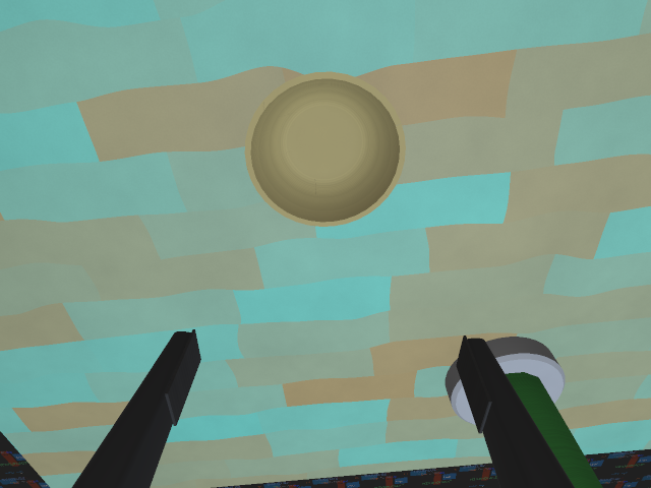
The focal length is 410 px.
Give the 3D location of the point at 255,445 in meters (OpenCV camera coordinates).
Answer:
(-0.065, 0.189, 0.382)

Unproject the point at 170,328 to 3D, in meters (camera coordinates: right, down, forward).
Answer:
(-0.114, 0.062, 0.299)

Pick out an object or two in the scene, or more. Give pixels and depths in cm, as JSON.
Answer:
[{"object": "bowl", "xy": [324, 148], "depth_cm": 22.6}]

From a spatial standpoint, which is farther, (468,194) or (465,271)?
(465,271)

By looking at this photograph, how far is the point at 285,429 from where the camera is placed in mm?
370

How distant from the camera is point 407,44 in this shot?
0.666ft

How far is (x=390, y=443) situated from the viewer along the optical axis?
15.28 inches

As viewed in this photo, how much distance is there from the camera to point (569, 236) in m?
0.268

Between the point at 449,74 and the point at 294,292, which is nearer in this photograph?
the point at 449,74

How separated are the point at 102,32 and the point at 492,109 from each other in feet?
0.661

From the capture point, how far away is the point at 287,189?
9.02 inches

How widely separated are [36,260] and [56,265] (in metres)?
0.012

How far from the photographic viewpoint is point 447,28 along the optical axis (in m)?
0.200

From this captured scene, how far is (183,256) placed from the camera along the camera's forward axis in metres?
0.266

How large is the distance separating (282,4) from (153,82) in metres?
0.076

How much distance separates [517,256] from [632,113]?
10.3cm

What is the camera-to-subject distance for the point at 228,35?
19.8 cm

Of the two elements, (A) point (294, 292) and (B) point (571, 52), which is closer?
(B) point (571, 52)
